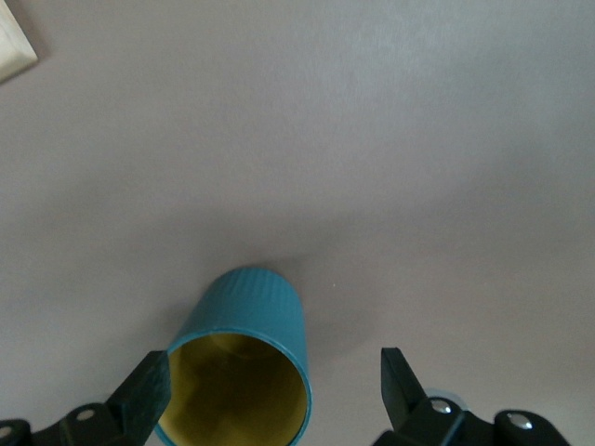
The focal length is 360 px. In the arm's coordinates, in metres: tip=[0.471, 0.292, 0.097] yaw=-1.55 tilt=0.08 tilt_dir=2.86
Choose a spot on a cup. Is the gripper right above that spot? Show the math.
Cup: at (238, 361)
Spot straight below the gripper: (278, 336)
Gap right in the image ≈ -0.036 m
Gap up in the image ≈ -0.058 m
Image right, in the arm's axes = (cos(yaw), sin(yaw)) = (cos(-1.55), sin(-1.55)) = (0.021, -1.000)
Image up, in the arm's axes = (-sin(yaw), cos(yaw)) = (1.000, 0.021)
Move = gap right × image right + gap up × image up = -0.036 × (0.021, -1.000) + (-0.058) × (1.000, 0.021) = (-0.059, 0.035) m
Goal = tip + move = (0.471, 0.292) + (-0.059, 0.035) = (0.412, 0.327) m
Length of the move = √((-0.059)² + 0.035²) = 0.069 m
Lined up (within 0.02 m)? 0.069 ≥ 0.02, so no
